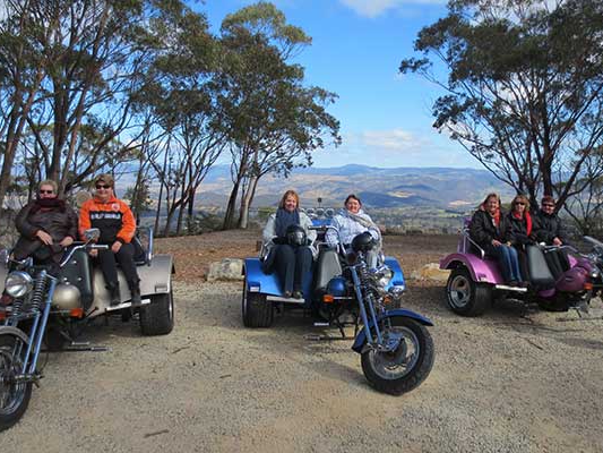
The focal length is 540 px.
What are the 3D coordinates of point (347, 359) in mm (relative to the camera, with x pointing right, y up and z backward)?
(392, -1126, -4545)

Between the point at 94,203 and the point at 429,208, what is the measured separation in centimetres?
2633

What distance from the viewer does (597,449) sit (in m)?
3.07

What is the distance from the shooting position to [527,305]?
22.2 ft

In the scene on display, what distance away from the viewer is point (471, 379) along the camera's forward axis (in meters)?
4.15

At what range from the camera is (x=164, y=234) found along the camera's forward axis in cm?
2503

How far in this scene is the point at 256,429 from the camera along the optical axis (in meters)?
3.23

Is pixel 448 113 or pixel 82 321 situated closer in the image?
pixel 82 321

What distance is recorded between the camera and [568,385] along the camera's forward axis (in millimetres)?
4061

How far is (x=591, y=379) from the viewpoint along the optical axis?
4.20 m

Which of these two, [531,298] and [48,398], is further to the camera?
[531,298]

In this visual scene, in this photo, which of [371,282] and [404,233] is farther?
[404,233]

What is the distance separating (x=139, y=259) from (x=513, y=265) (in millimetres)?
3974

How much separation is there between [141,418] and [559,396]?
9.40 feet

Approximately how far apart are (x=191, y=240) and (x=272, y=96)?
8.74 meters

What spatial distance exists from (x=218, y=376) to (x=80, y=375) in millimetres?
1053

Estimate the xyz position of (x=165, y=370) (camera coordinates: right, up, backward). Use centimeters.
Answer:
(-108, -114, -422)

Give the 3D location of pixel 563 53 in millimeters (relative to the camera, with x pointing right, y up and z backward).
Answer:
(7775, 5114, -16053)

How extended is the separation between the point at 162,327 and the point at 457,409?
2866mm

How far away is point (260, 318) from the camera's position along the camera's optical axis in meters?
5.46

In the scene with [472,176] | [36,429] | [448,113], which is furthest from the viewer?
[472,176]

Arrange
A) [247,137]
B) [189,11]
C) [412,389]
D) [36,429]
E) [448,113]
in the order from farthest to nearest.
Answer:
[247,137], [448,113], [189,11], [412,389], [36,429]

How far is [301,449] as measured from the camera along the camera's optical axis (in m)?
3.00
